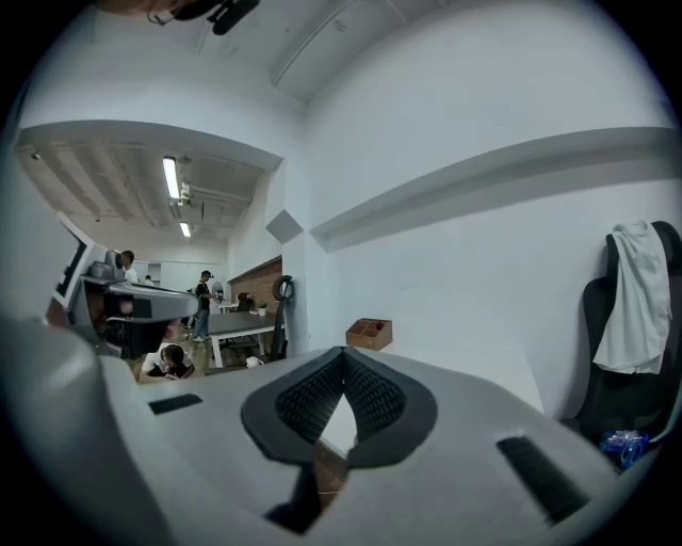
Find the distance between the spot at (221, 186) and the spot at (461, 338).
A. 423.0 centimetres
B. 642.7 centimetres
Answer: A
Is it the spot at (221, 186) or the spot at (454, 163) that's farther from the camera?
A. the spot at (454, 163)
B. the spot at (221, 186)
Answer: B
How far is the spot at (209, 194) from where the picture was taken?
A. 245.2 centimetres
B. 490.2 centimetres
Answer: A
Report the depth value at the spot at (375, 273).
A. 63.6 centimetres
B. 91.5 centimetres
Answer: B
How far is the spot at (375, 273) located from the spot at (362, 185)?
A. 49.3 centimetres
B. 98.3 centimetres
Answer: A
Measure how far the spot at (209, 194) and the spot at (454, 163) are from each other.
A. 266.1 centimetres
B. 377.1 centimetres
Answer: B
